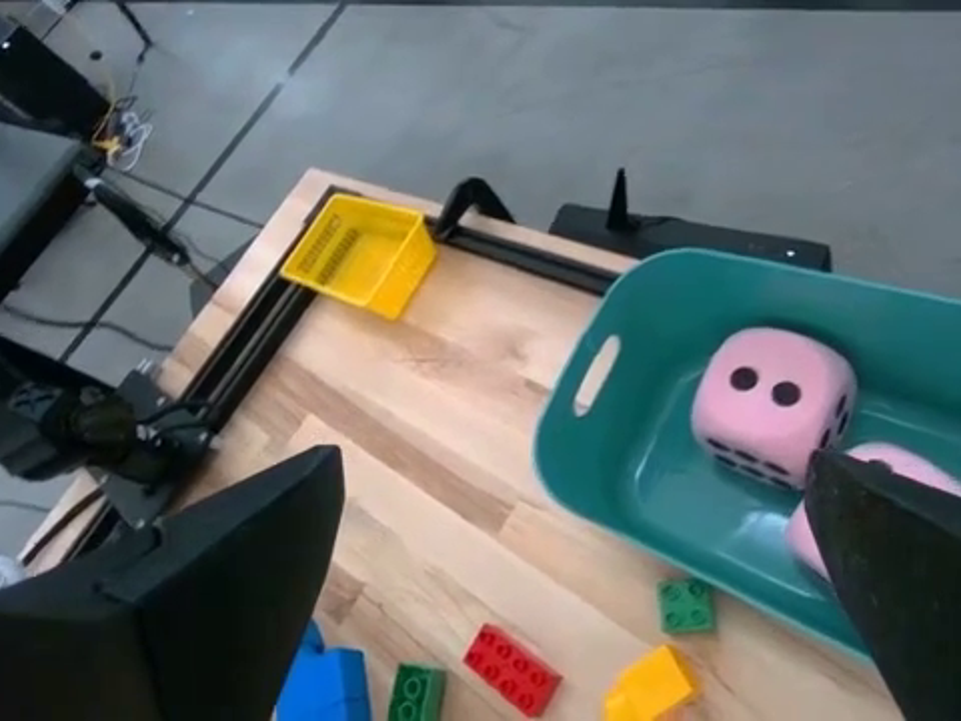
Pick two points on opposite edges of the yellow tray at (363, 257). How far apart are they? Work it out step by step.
Real span ≈ 11.9 cm
Edge pixels: (342, 301), (382, 202)
Span in pixels = √((382 − 342)² + (301 − 202)²) = 107 px
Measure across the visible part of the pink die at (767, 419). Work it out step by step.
Real span ≈ 9.6 cm
Edge pixels: (749, 475), (796, 335)
Span in pixels = √((796 − 749)² + (475 − 335)²) = 148 px
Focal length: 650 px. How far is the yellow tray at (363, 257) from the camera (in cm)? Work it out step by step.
Depth = focal length × real span / span in pixels = 650 × 11.9 / 107 = 72.3 cm
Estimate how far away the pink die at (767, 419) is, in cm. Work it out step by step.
Depth = focal length × real span / span in pixels = 650 × 9.6 / 148 = 42.2 cm
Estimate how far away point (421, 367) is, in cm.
64.4
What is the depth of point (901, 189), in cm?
147.0
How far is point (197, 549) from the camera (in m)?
0.068
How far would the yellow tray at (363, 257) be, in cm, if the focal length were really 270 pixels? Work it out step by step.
Depth = focal length × real span / span in pixels = 270 × 11.9 / 107 = 30.0 cm
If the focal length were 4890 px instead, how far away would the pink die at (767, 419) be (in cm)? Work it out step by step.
Depth = focal length × real span / span in pixels = 4890 × 9.6 / 148 = 317.2 cm
